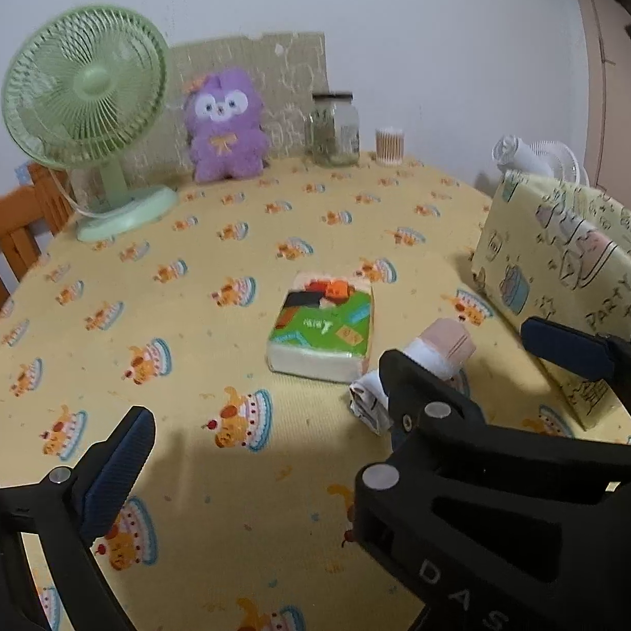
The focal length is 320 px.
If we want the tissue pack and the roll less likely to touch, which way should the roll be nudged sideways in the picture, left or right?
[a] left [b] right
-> [b]
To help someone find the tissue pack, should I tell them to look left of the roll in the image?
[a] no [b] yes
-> [b]
